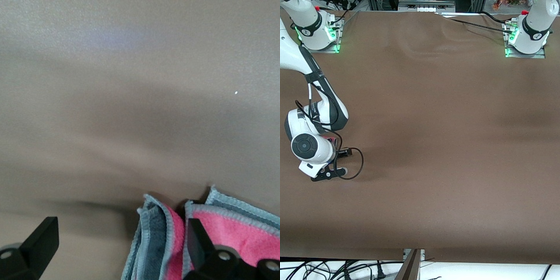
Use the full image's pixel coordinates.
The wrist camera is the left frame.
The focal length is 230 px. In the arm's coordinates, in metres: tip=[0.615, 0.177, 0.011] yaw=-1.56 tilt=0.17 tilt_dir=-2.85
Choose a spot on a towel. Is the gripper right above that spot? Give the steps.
Towel: at (244, 238)
Where the gripper would land: (125, 209)
Gap right in the image ~ 0.099 m
Gap up in the image ~ -0.030 m
Image right, in the arm's axes = (cos(yaw), sin(yaw)) = (cos(-1.56), sin(-1.56)) = (0.011, -1.000)
Image up, in the arm's axes = (-sin(yaw), cos(yaw)) = (1.000, 0.011)
Move = gap right * image right + gap up * image up = 0.099 * (0.011, -1.000) + (-0.030) * (1.000, 0.011) = (-0.029, -0.099) m
New position = tip + move = (0.615, 0.177) + (-0.029, -0.099) = (0.586, 0.078) m
Length of the move = sqrt((-0.029)**2 + (-0.099)**2) = 0.103 m
Lined up (within 0.02 m)? 0.103 >= 0.02, so no
